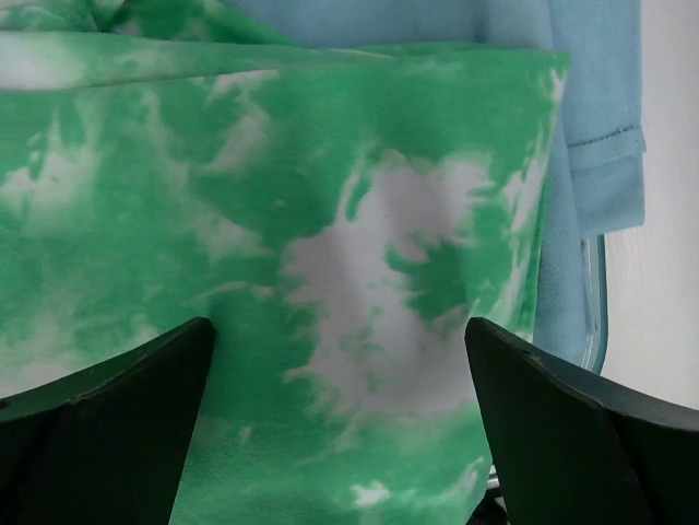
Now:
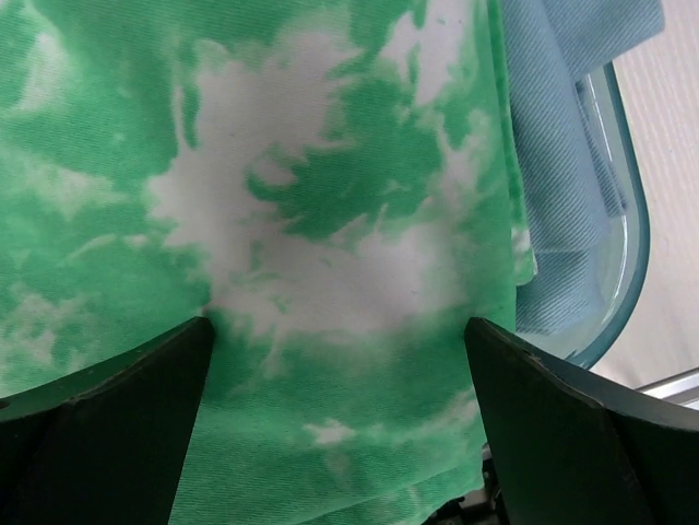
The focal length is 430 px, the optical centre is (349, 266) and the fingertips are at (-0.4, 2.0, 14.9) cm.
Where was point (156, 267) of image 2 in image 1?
[270, 320]
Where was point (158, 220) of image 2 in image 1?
[290, 276]
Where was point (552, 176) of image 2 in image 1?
[556, 300]
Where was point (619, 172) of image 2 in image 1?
[595, 307]
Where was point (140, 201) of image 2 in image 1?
[279, 258]
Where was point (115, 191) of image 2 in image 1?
[261, 246]
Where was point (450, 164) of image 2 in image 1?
[513, 277]
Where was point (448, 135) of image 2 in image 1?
[517, 256]
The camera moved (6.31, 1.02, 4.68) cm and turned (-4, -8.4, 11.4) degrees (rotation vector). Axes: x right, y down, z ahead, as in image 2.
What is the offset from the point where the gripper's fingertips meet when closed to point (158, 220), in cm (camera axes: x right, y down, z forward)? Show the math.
Same point in image 1: (290, 276)
Lens distortion: small
With the camera's turn undone = (290, 276) rotated by (4, 8.4, -11.4) degrees = (353, 251)
Parallax in x = 353 - 158 = 195 px
Pixels from centre = 353 - 349 = 4 px
Depth = (focal length * move right - pixels from centre * move ahead) / parallax = (430 * 6.31 - 4 * 4.68) / 195 = (2713.3 - 18.72) / 195 = 2694.58 / 195 = 13.8 cm
Right of the camera = (x - centre x) * depth / focal length = (158 - 349) * 13.8 / 430 = -6.1 cm
Down from the camera = (y - centre y) * depth / focal length = (220 - 266) * 13.8 / 430 = -1.5 cm
From the fingertips = (right, down, depth) - fingertips = (-6.1, -1.5, 13.8) - (-0.4, 2.0, 14.9) = (-5.7, -3.5, -1.1) cm
Would closing now pinch that exact spot? no
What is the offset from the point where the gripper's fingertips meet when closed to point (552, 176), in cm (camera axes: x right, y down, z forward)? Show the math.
Same point in image 1: (556, 300)
Lens distortion: small
With the camera's turn undone = (556, 300) rotated by (4, 8.4, -11.4) degrees = (640, 220)
Parallax in x = 640 - 552 = 88 px
Pixels from centre = 640 - 349 = 291 px
Depth = (focal length * move right - pixels from centre * move ahead) / parallax = (430 * 6.31 - 291 * 4.68) / 88 = (2713.3 - 1361.88) / 88 = 1351.42 / 88 = 15.4 cm
Right of the camera = (x - centre x) * depth / focal length = (552 - 349) * 15.4 / 430 = 7.3 cm
Down from the camera = (y - centre y) * depth / focal length = (176 - 266) * 15.4 / 430 = -3.2 cm
From the fingertips = (right, down, depth) - fingertips = (7.3, -3.2, 15.4) - (-0.4, 2.0, 14.9) = (7.7, -5.2, 0.5) cm
Would closing now pinch that exact spot? no
